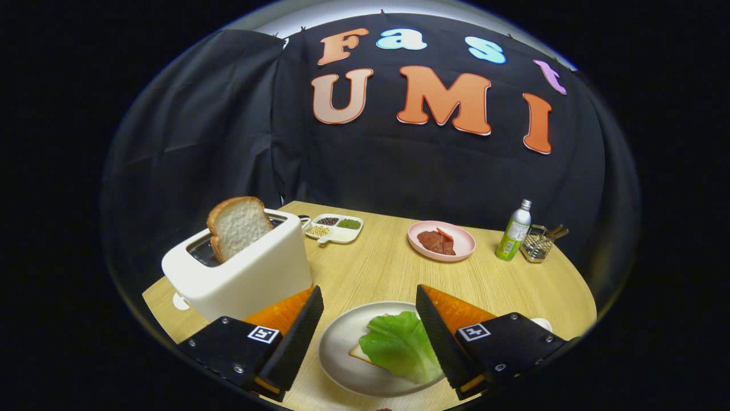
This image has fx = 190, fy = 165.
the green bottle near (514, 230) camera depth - 39.1 cm
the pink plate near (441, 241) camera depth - 47.8 cm
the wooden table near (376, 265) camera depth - 42.2 cm
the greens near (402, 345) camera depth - 17.9 cm
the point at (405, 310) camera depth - 26.0 cm
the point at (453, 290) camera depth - 33.5 cm
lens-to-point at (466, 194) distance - 68.2 cm
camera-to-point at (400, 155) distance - 72.0 cm
